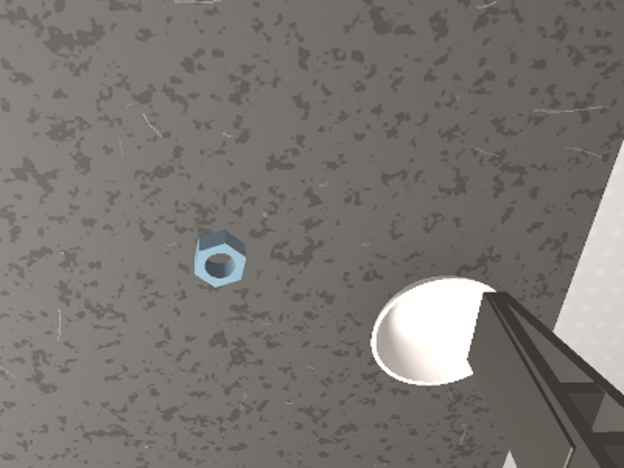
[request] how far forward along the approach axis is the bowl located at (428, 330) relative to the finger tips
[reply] roughly 283 mm
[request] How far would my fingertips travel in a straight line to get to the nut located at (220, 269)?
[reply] roughly 333 mm
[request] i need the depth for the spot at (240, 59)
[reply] roughly 401 mm
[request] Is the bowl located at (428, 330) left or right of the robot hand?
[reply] right
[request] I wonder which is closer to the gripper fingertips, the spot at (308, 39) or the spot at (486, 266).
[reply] the spot at (308, 39)
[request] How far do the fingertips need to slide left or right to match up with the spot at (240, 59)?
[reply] right: 18 mm
